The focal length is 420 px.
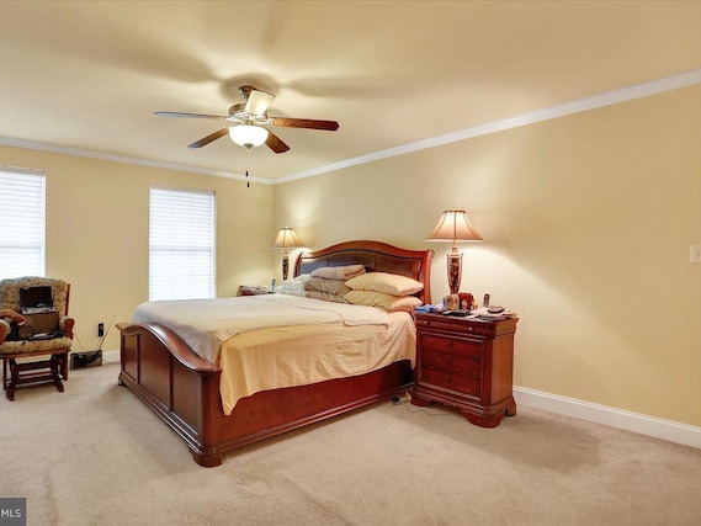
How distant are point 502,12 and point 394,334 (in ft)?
7.98

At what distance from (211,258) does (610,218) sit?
4717mm

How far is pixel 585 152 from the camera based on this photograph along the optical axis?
331cm

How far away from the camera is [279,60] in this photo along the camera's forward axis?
2.62m

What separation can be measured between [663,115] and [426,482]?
9.48 feet

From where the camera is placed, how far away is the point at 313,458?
2589mm

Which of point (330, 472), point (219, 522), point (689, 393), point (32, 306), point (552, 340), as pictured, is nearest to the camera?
point (219, 522)

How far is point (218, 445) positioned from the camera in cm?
251

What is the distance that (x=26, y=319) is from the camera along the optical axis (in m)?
4.03

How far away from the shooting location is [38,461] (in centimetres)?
247

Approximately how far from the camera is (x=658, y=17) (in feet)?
7.22

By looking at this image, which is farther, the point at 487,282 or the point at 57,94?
the point at 487,282

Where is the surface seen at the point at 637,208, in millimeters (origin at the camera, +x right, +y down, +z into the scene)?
(2043, -387, 3091)

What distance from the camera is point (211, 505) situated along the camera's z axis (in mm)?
2072

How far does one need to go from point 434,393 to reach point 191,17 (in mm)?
3057

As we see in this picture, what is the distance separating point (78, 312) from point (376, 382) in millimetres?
3564

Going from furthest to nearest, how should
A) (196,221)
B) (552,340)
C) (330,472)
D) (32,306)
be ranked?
(196,221), (32,306), (552,340), (330,472)

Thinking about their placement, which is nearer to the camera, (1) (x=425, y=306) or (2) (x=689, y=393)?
(2) (x=689, y=393)

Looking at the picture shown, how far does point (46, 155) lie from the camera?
4.49 meters

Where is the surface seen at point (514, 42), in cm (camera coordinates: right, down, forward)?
(93, -125, 243)

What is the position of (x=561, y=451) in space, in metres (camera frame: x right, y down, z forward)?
(1.34, 1.20, 2.76)

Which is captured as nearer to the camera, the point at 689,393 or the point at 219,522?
the point at 219,522

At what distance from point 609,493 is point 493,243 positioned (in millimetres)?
2101
